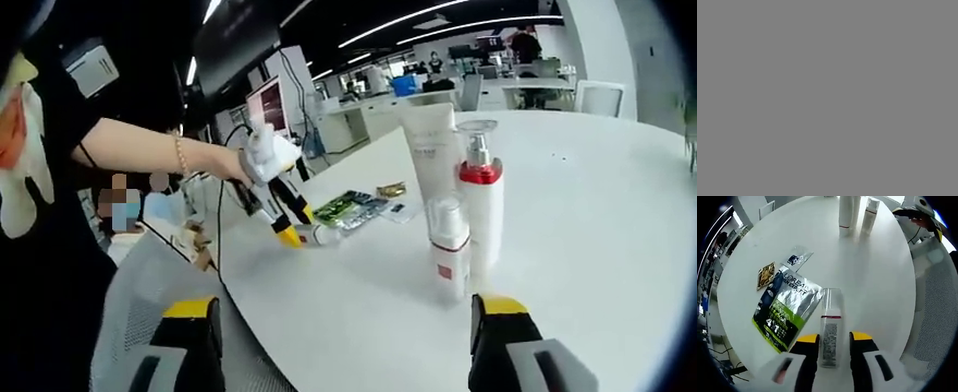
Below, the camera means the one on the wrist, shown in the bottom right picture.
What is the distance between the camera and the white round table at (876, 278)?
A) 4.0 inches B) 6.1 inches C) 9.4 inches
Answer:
B) 6.1 inches
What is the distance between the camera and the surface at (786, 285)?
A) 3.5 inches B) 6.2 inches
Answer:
B) 6.2 inches
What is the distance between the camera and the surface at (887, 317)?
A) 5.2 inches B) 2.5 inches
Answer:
A) 5.2 inches
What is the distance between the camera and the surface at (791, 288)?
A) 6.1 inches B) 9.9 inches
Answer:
A) 6.1 inches
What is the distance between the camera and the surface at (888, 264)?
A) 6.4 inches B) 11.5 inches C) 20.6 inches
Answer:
A) 6.4 inches
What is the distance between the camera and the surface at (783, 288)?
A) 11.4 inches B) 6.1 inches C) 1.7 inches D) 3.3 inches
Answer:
B) 6.1 inches
